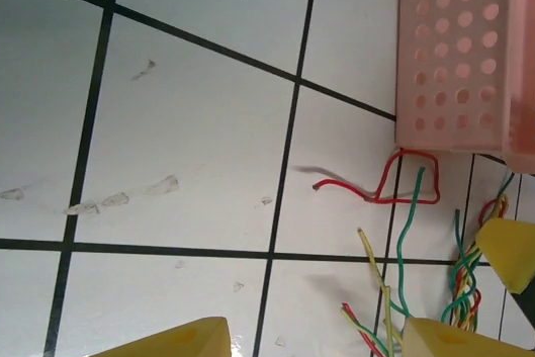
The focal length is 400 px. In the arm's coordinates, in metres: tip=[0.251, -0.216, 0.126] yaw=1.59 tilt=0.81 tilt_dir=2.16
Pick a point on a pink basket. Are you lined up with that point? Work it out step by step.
Pink basket: at (531, 94)
Where the gripper would land if lowered vertically: (146, 253)
Error right in the image ≈ 0.358 m
Error up in the image ≈ 0.109 m
Image right, in the arm's axes = (cos(yaw), sin(yaw)) = (cos(1.59), sin(1.59)) = (-0.019, 1.000)
Image up, in the arm's axes = (-sin(yaw), cos(yaw)) = (-1.000, -0.019)
Move = error right * image right + error up * image up = 0.358 * (-0.019, 1.000) + 0.109 * (-1.000, -0.019) = (-0.116, 0.356) m
Goal = tip + move = (0.251, -0.216) + (-0.116, 0.356) = (0.135, 0.140) m
Length of the move = sqrt((-0.116)^2 + 0.356^2) = 0.374 m
Lined up (within 0.02 m)? 0.374 >= 0.02, so no
